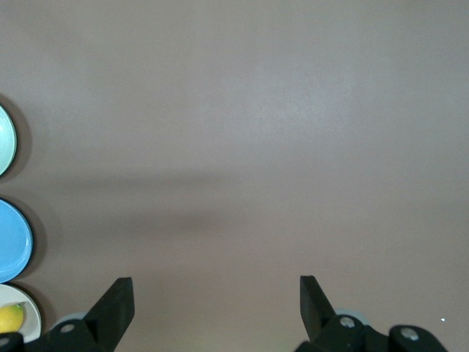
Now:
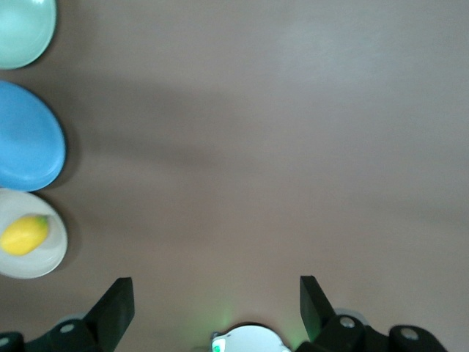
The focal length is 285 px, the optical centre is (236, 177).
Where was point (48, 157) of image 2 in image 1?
[18, 248]
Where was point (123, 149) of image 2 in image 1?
[80, 229]
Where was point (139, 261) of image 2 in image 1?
hidden
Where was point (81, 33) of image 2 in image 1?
[35, 145]
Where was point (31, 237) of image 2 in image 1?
[6, 325]
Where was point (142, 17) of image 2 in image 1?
[79, 124]
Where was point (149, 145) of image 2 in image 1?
[101, 221]
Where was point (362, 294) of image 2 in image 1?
hidden
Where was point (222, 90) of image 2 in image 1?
[150, 165]
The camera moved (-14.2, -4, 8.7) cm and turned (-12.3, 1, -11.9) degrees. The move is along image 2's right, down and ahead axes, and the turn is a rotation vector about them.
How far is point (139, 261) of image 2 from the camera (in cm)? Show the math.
In image 1: hidden, so can't triangulate
Depth by eye ~ 59.1 cm
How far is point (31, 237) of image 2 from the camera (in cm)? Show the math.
In image 1: (6, 325)
Lens distortion: small
Without the rotation = (6, 325) rotated by (12.3, -1, 11.9) degrees = (-5, 209)
Disparity in x = -5 - 31 = -36 px
Pixels from centre = -5 - 236 = -241 px
Depth = (focal length * move right - pixels from centre * move ahead) / disparity = (285 * (-14.2) - (-241) * 8.7) / (-36) = (-4047 - (-2096.7)) / (-36) = -1950.3 / (-36) = 54.2 cm
